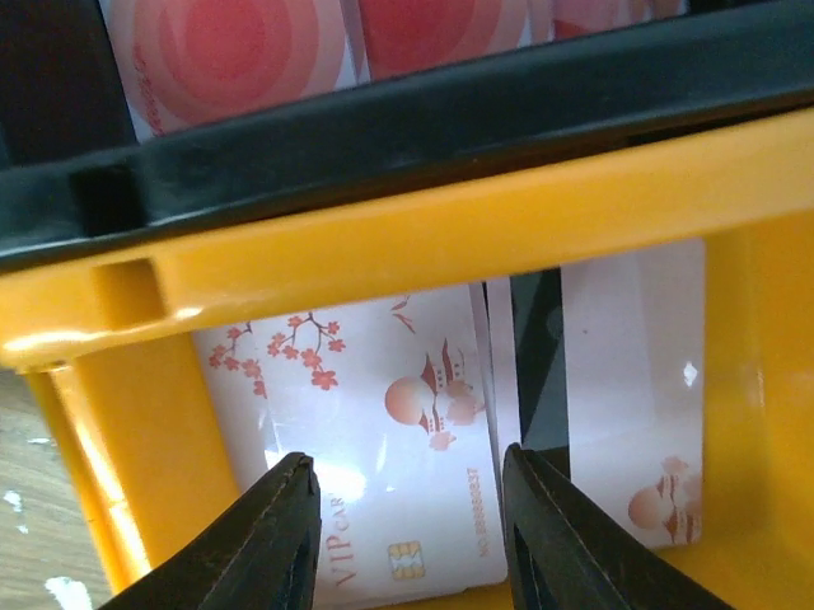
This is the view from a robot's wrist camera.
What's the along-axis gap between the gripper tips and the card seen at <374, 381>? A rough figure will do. About 3 centimetres.
